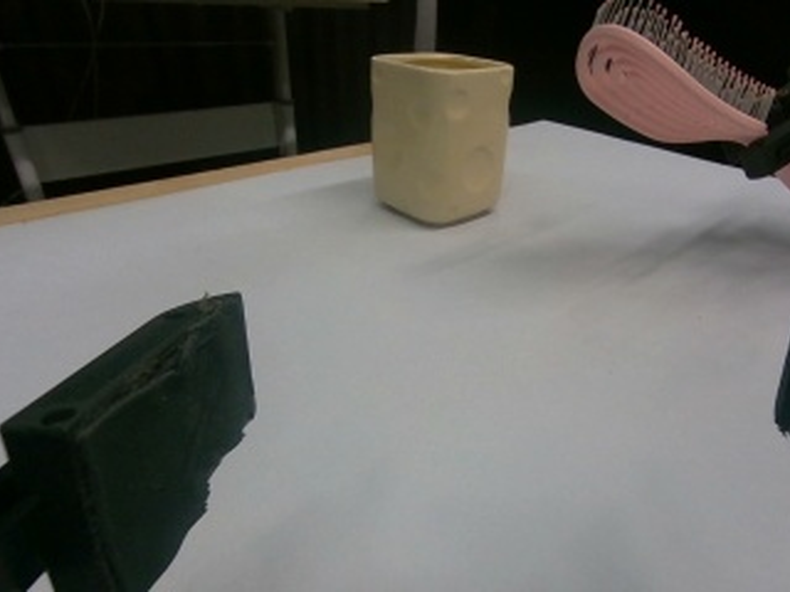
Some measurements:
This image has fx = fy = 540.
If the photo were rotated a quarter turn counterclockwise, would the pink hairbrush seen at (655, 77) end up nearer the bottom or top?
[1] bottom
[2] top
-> 2
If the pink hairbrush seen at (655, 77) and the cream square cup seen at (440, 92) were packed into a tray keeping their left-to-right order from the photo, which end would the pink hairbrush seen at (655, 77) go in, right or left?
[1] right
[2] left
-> 1
